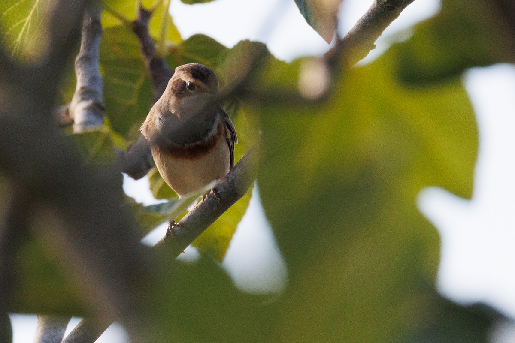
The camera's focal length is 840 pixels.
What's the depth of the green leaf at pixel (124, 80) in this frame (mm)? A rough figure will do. 584 mm
